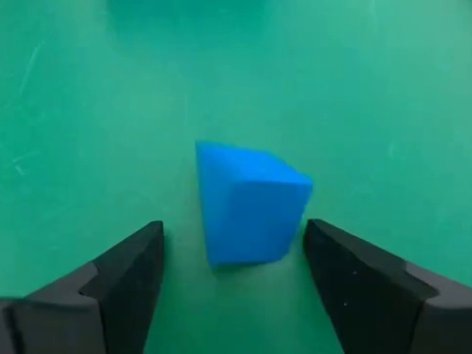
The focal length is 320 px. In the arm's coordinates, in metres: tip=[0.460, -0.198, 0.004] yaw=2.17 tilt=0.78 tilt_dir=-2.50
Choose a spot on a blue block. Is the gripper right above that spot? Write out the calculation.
Blue block: at (251, 206)
Where the gripper would land: (234, 233)
Gap right in the image ≈ 0.004 m
Gap up in the image ≈ 0.004 m
Image right, in the arm's axes = (cos(yaw), sin(yaw)) = (cos(2.17), sin(2.17)) = (-0.564, 0.826)
Image up, in the arm's axes = (-sin(yaw), cos(yaw)) = (-0.826, -0.564)
Move = gap right * image right + gap up * image up = 0.004 * (-0.564, 0.826) + 0.004 * (-0.826, -0.564) = (-0.006, 0.001) m
Target = tip + move = (0.460, -0.198) + (-0.006, 0.001) = (0.454, -0.197) m
Distance to move = sqrt((-0.006)^2 + 0.001^2) = 0.006 m
Lined up (within 0.02 m)? 0.006 < 0.02, so yes
